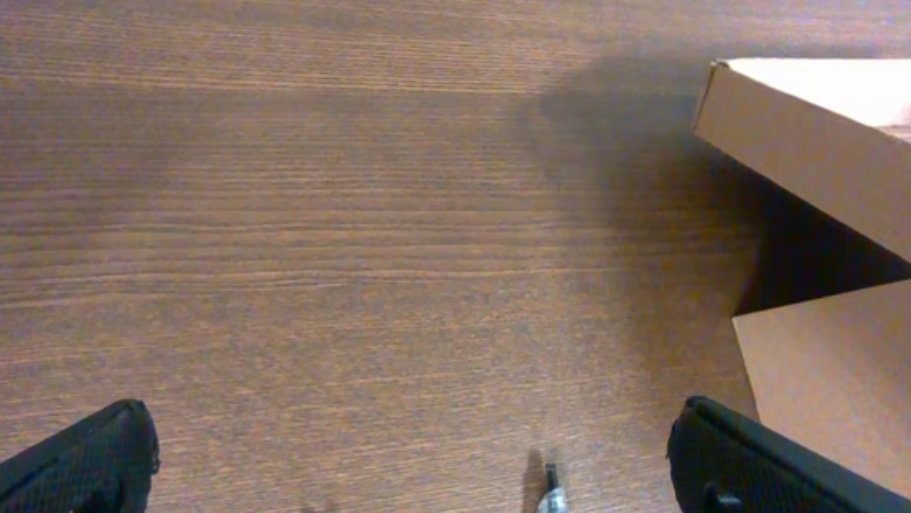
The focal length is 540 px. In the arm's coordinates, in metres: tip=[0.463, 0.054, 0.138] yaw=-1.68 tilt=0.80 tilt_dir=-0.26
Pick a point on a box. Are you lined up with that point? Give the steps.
Box: at (859, 378)
Going straight down, the gripper lands at: (364, 424)
Gap right in the picture ≈ 0.203 m
Gap up in the picture ≈ 0.019 m
Picture right, in the arm's axes = (cos(yaw), sin(yaw)) = (cos(-1.68), sin(-1.68)) = (-0.109, -0.994)
Picture up, in the arm's axes = (-sin(yaw), cos(yaw)) = (0.994, -0.109)
Move = gap right × picture right + gap up × picture up = 0.203 × (-0.109, -0.994) + 0.019 × (0.994, -0.109) = (-0.003, -0.204) m
Goal = tip + move = (0.463, 0.054) + (-0.003, -0.204) = (0.460, -0.150) m
Length of the move = √((-0.003)² + (-0.204)²) = 0.204 m
Lined up (within 0.02 m)? 0.204 ≥ 0.02, so no
